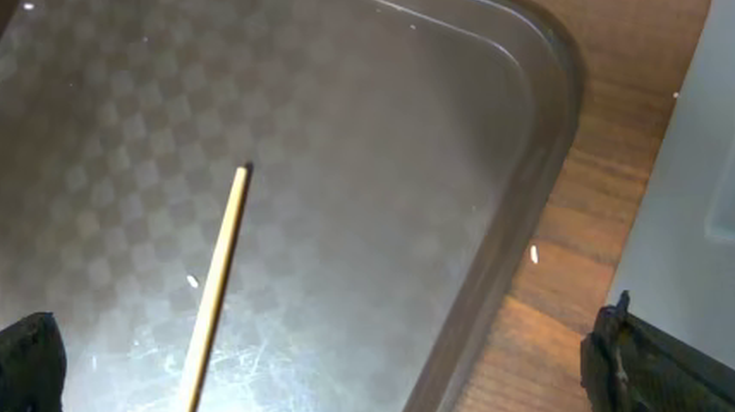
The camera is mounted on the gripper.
**Question:** In this wrist-cam shot, is the black tray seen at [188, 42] on the left or the right side of the fingers?
**Answer:** left

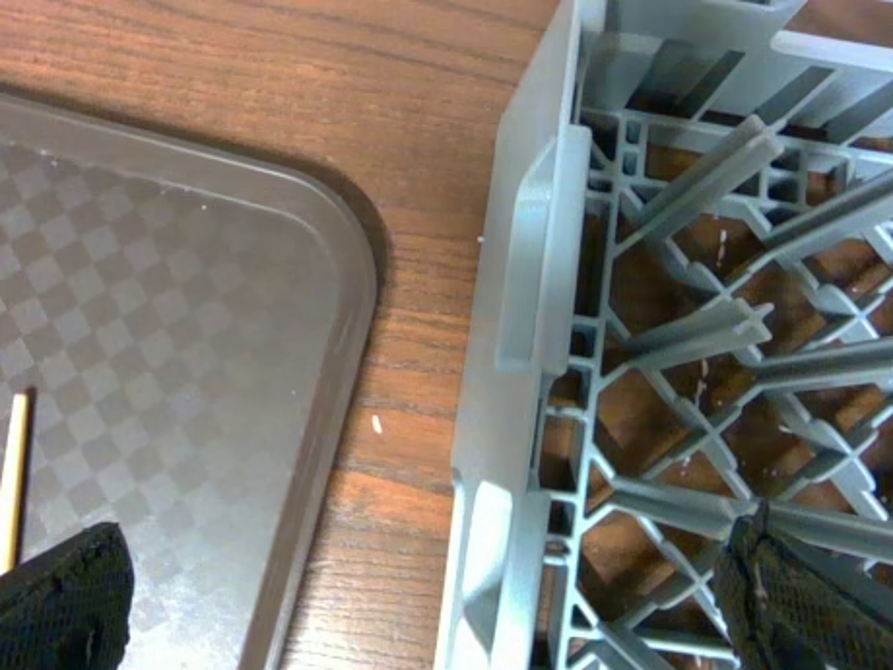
**Question:** In this wrist-cam shot, is the stick on the left or the right side of the fingers?
**Answer:** left

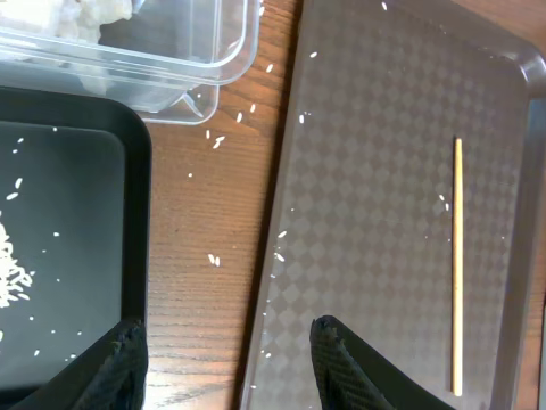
**Question:** In this wrist-cam shot, is the black tray seen at [80, 161] on the left or the right side of the fingers?
**Answer:** left

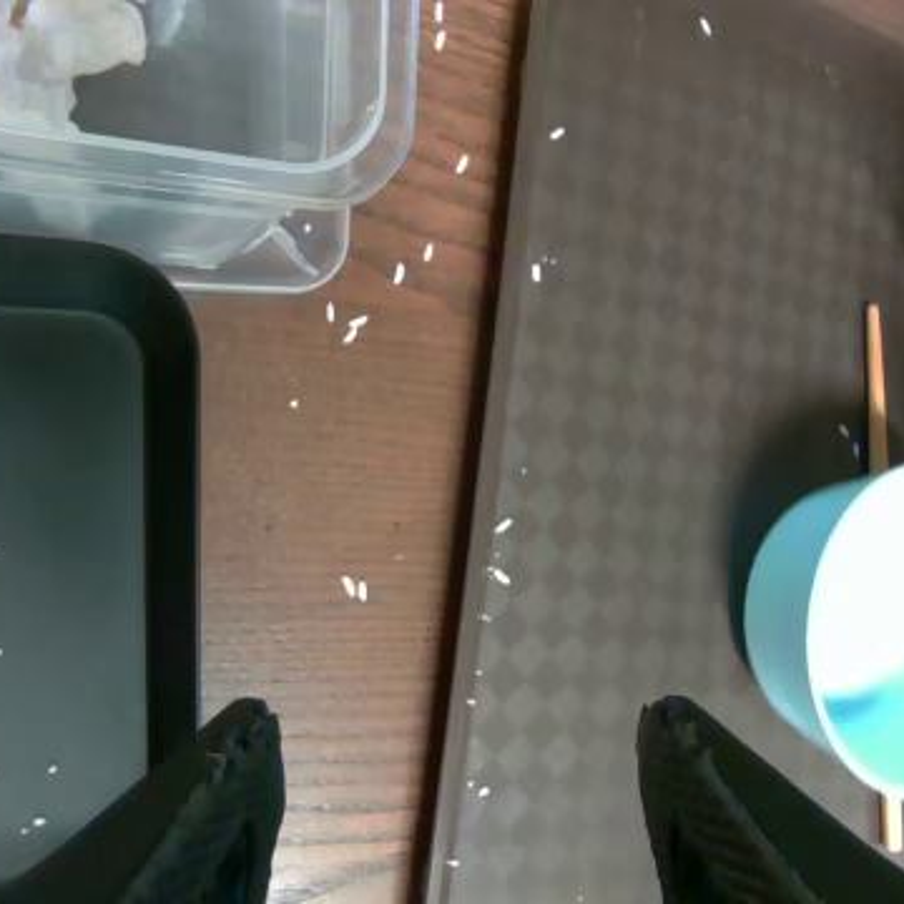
**Question:** In this wrist-cam shot, is the black tray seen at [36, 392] on the left or the right side of the fingers?
**Answer:** left

